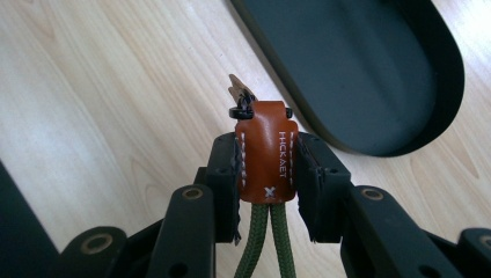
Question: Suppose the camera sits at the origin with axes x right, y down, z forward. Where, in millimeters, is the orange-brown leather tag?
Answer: (8, -2, 95)

